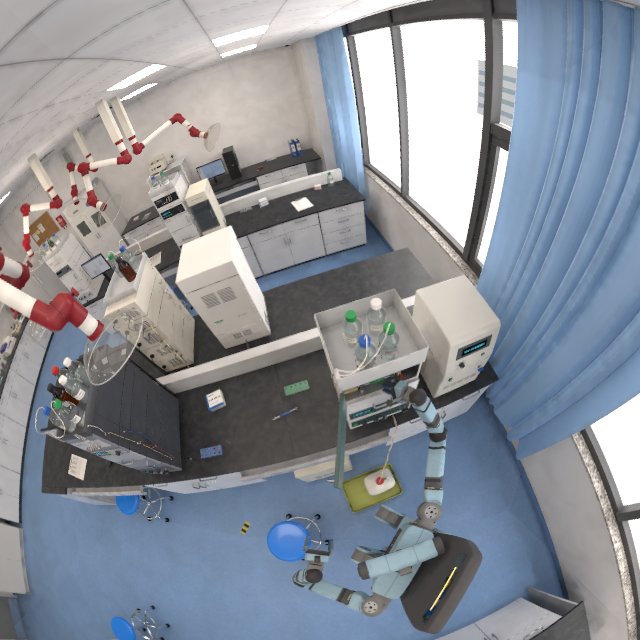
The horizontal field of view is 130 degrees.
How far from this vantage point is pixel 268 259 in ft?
11.90

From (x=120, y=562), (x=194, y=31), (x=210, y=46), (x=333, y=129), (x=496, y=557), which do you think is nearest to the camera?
(x=194, y=31)

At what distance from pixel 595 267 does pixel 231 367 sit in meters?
2.24

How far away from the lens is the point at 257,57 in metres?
3.23

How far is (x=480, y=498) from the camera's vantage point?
180.7cm

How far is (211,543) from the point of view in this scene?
1.91 meters

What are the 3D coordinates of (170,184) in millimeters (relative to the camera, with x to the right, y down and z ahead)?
(-1614, -1463, 2495)

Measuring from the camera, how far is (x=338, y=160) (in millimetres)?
4115

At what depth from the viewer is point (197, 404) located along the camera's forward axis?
6.378 feet

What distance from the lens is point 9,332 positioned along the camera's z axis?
3.33 m

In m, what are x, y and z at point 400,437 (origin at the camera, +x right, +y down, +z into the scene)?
(0.659, 0.961, 2.100)

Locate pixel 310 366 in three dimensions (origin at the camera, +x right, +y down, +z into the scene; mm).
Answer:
(-68, 333, 1995)

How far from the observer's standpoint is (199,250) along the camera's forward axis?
174.9 centimetres

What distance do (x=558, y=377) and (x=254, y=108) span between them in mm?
5613

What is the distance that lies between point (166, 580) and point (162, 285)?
2.91m

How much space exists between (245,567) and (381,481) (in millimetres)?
1502

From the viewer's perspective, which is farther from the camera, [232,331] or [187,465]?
[232,331]

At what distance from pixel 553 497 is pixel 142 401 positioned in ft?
10.20

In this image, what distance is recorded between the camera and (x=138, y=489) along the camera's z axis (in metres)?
1.66

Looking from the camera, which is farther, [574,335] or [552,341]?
[552,341]

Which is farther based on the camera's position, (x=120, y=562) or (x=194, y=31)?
(x=120, y=562)

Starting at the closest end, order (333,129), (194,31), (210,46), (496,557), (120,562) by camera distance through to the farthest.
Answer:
(194,31) < (496,557) < (210,46) < (120,562) < (333,129)

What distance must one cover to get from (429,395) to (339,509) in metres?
1.29
